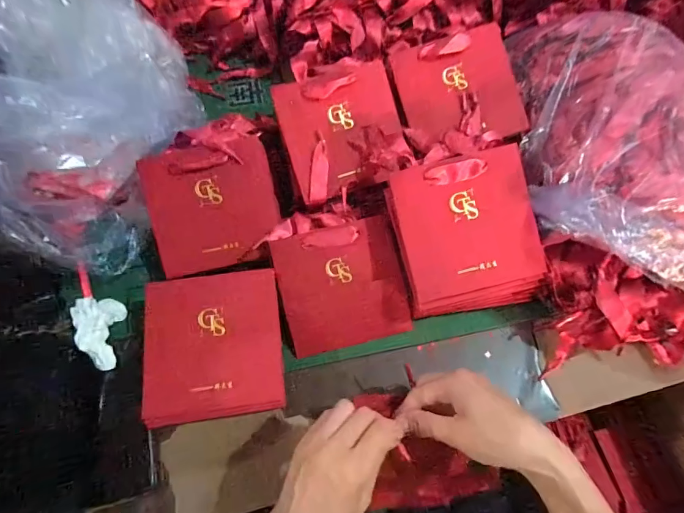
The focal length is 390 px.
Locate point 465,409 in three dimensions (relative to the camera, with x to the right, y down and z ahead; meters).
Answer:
(0.102, 0.127, 0.323)

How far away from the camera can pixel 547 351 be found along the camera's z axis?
45.1 cm

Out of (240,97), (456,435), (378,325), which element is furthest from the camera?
(240,97)

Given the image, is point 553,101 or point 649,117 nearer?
point 649,117

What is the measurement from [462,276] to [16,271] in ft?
1.660

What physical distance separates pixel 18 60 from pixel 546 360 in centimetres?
67.1

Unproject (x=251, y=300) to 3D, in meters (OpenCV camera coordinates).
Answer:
(-0.102, 0.049, 0.438)

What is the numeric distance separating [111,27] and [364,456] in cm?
54.0

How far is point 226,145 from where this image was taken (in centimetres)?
43.8

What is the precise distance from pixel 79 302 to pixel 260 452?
0.899 feet

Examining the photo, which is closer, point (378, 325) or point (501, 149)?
point (501, 149)

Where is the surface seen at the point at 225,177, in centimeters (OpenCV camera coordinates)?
(-13.4, -9.1, 45.0)

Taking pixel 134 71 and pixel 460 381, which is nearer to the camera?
pixel 460 381

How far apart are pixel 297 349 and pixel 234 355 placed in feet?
0.226

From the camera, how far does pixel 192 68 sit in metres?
0.617

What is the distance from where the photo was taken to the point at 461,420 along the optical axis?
1.057 ft

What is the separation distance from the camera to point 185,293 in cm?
41.9

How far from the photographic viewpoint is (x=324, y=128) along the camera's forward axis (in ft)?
1.512

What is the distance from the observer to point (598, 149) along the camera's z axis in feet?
1.371

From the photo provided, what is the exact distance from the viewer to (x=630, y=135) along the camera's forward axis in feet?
1.350

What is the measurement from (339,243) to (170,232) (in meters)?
0.196

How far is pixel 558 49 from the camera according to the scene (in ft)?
1.563

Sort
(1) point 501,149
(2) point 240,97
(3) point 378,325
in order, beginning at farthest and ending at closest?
(2) point 240,97
(3) point 378,325
(1) point 501,149
